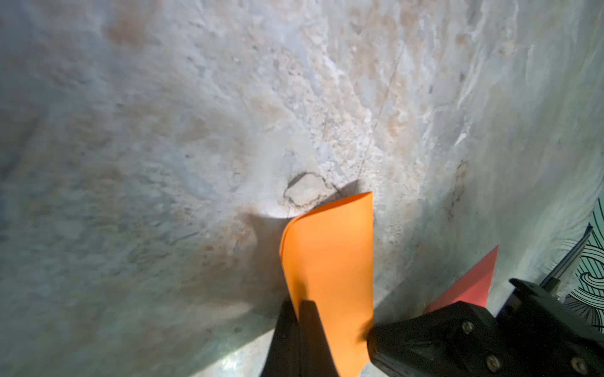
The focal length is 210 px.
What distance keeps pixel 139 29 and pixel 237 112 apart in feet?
0.096

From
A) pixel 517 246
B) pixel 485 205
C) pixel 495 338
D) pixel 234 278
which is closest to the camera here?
pixel 234 278

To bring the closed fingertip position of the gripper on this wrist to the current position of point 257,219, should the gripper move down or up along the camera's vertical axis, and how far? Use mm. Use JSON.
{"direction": "up", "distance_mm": 41}

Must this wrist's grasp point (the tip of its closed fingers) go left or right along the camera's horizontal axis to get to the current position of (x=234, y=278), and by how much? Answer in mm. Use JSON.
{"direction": "left", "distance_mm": 24}

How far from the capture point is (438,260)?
0.158 metres

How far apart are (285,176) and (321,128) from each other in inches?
0.91

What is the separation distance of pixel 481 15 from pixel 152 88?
6.25 inches

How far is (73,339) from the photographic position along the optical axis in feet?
0.202

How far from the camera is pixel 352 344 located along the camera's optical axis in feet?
0.428

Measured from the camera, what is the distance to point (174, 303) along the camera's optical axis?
0.237 feet

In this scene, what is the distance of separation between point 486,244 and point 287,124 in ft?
0.738

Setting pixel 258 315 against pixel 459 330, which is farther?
pixel 459 330

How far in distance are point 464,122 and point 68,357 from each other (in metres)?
0.201

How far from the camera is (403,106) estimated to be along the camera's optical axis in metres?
0.102

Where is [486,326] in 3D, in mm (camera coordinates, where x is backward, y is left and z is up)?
(-133, -119, -79)

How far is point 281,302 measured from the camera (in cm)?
9.5

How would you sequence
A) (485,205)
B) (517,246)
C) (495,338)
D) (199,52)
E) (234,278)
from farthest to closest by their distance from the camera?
(517,246), (485,205), (495,338), (234,278), (199,52)

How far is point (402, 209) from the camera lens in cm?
12.1

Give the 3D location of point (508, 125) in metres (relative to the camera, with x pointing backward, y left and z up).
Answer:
(-0.157, -0.156, 0.047)

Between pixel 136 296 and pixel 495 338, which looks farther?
pixel 495 338

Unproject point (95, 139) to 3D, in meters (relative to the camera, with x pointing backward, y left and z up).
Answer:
(-0.054, 0.052, 0.013)

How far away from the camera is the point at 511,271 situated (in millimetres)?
257

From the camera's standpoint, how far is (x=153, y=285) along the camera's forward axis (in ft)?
0.222

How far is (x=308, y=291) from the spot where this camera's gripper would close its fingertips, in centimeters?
1.0

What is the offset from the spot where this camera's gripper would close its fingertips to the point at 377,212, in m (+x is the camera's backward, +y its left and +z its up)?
(-0.017, -0.042, 0.040)
